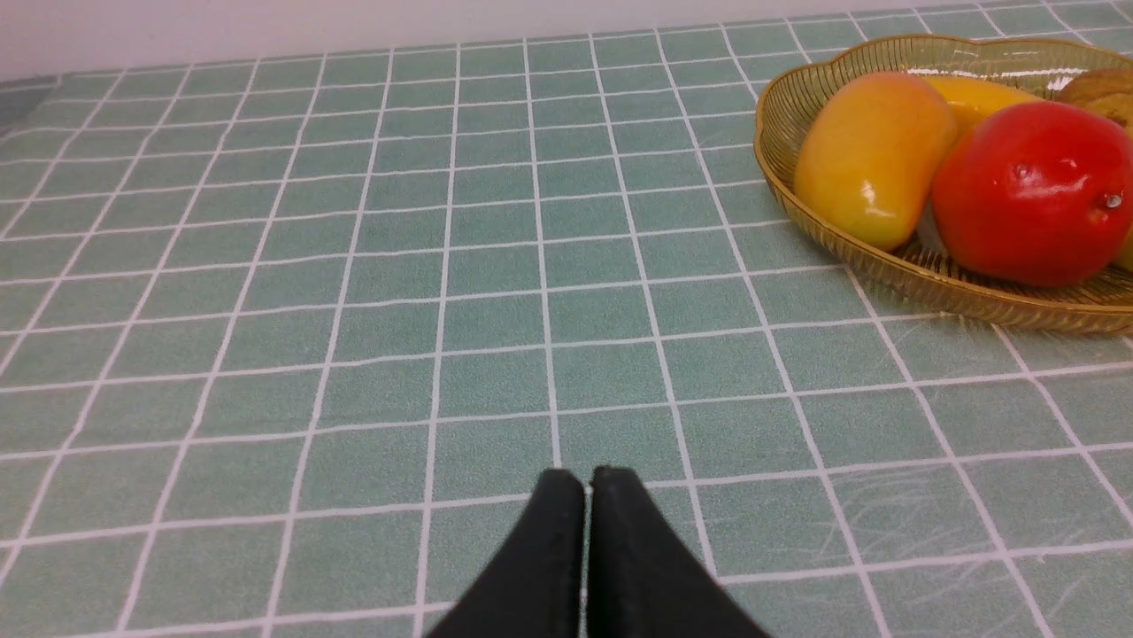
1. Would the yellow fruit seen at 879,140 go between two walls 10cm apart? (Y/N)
Y
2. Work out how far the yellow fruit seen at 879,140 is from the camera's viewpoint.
About 34.6cm.
